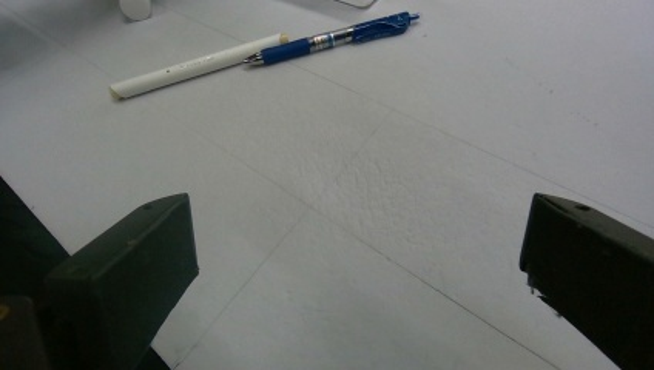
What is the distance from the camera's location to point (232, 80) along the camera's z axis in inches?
10.43

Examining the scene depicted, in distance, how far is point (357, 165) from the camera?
0.211m

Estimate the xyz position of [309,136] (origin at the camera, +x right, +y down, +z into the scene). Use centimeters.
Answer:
(-1.1, -3.3, 22.7)

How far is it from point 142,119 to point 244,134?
0.086 m

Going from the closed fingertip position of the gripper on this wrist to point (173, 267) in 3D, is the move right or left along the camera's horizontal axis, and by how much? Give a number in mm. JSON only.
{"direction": "left", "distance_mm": 45}

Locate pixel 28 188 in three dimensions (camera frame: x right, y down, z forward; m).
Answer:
(-0.208, 0.002, 0.232)

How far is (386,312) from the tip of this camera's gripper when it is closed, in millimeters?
79

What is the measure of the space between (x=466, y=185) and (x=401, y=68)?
0.107 m

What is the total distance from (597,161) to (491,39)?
0.399ft

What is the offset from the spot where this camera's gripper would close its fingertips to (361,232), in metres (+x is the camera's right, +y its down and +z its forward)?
(0.011, 0.018, 0.075)

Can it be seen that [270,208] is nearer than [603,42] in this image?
Yes

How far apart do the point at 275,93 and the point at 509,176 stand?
0.169 meters

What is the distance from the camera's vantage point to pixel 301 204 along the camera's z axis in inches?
7.92

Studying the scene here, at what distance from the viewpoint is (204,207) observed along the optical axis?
0.682ft

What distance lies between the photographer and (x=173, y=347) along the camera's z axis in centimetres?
16.8

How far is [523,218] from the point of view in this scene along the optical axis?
182 millimetres

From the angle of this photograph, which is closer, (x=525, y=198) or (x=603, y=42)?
(x=525, y=198)

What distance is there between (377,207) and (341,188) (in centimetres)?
2.4

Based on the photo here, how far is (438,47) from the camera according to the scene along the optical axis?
0.259m

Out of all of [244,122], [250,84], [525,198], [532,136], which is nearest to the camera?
[525,198]

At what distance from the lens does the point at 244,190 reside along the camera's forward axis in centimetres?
21.1

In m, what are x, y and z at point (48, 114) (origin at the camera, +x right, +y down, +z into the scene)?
(-0.224, -0.057, 0.269)

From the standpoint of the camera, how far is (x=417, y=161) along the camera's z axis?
0.208 metres

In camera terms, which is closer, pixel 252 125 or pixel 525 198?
pixel 525 198

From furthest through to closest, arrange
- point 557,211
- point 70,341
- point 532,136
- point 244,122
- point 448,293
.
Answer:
1. point 244,122
2. point 532,136
3. point 448,293
4. point 557,211
5. point 70,341

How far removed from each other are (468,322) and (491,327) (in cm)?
1.0

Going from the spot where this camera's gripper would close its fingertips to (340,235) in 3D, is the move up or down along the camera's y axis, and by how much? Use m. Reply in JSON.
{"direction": "down", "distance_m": 0.020}
